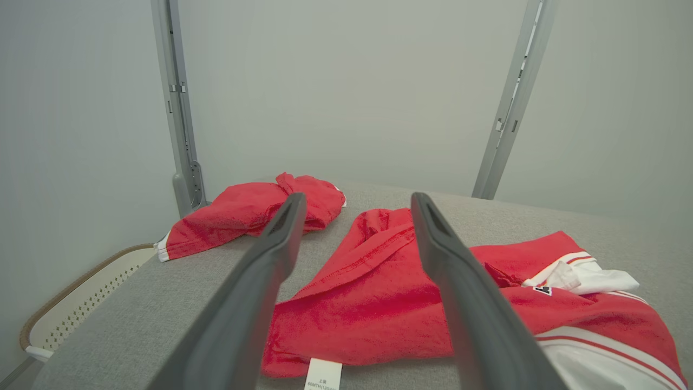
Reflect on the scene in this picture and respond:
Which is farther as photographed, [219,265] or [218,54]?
[218,54]

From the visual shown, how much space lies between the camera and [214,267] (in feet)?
1.063

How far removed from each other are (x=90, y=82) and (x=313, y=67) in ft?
1.711

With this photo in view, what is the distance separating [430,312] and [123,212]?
29.40 inches

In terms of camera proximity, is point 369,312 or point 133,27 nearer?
point 369,312

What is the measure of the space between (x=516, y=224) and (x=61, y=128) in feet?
2.807

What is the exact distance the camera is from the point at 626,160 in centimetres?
76.1

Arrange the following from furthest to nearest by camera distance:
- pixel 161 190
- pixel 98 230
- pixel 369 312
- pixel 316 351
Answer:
pixel 161 190 > pixel 98 230 > pixel 369 312 > pixel 316 351

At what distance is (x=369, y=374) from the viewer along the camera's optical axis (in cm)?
22.9

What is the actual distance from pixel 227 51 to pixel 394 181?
25.91 inches

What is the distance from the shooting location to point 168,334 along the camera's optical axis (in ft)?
0.808

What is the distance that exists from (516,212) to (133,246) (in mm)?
888

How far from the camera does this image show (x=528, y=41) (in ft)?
2.266

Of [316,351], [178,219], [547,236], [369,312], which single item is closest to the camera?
[316,351]

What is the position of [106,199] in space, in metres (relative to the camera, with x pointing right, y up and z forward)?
(-0.550, -0.029, 0.589)

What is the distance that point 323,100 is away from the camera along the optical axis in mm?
818

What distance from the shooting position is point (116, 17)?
1.790 ft

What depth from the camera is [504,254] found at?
0.344 metres

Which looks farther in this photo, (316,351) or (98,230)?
(98,230)

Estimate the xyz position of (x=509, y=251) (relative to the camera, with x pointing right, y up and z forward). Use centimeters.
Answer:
(21.9, -8.7, 35.2)

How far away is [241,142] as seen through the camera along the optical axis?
90.6cm

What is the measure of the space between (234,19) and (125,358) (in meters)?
0.838

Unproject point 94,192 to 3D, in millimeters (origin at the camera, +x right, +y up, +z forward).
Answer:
(-550, -11, 557)
